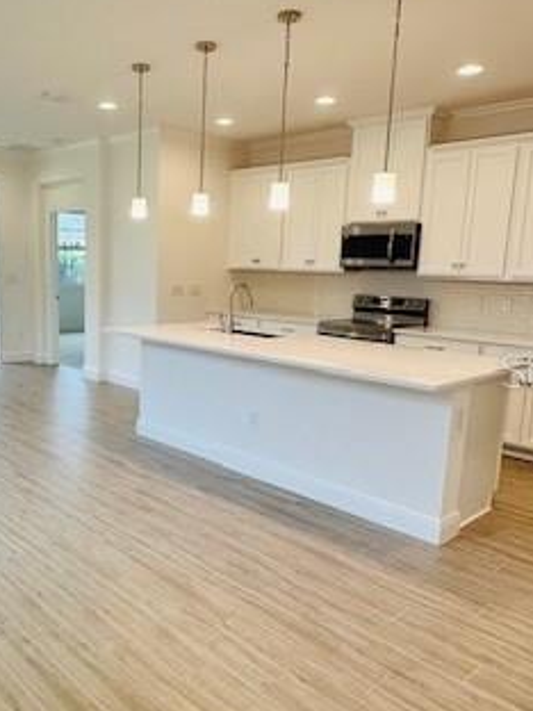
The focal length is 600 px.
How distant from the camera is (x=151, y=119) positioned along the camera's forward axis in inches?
239

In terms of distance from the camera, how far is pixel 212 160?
6965mm

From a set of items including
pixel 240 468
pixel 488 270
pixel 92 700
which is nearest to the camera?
pixel 92 700

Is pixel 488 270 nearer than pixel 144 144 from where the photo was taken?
Yes

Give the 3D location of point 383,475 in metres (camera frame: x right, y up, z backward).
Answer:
(0.66, -0.72, -3.74)

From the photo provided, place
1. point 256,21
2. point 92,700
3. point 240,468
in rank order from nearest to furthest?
point 92,700
point 256,21
point 240,468

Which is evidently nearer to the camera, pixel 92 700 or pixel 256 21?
pixel 92 700

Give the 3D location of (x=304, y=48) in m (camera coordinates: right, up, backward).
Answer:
(0.21, 2.02, -4.12)

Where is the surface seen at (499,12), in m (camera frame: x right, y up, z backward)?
(1.25, 1.89, -3.64)

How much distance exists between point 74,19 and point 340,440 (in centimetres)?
303

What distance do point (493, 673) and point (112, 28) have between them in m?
3.90

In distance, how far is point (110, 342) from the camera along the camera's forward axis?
7.11m

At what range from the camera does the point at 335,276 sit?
22.2ft

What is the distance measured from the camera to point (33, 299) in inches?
322

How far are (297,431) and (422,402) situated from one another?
0.90 m

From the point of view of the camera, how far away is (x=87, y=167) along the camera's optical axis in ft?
23.0

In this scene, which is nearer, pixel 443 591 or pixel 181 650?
pixel 181 650

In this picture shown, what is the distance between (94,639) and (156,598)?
1.28 ft

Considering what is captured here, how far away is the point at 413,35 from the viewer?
395cm

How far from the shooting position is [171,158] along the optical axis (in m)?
6.50

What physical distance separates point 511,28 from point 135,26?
2229 millimetres

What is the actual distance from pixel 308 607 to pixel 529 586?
116cm

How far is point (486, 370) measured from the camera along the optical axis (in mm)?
3745
